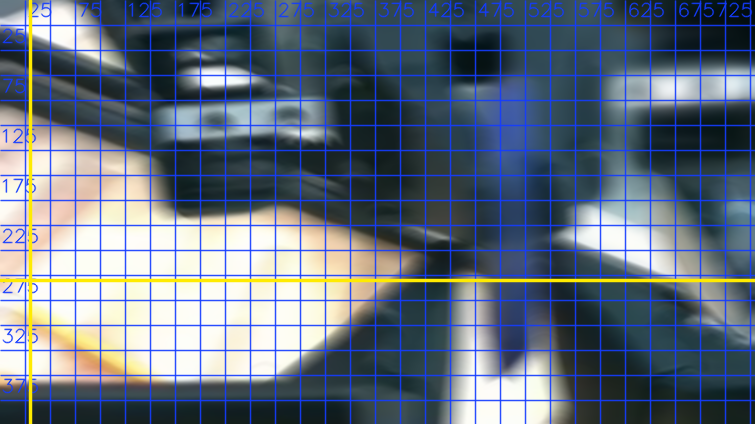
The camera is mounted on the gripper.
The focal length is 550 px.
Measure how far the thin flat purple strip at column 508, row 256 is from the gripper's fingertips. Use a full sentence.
From the fingertips, the distance to the thin flat purple strip at column 508, row 256 comes to 0.023 metres.
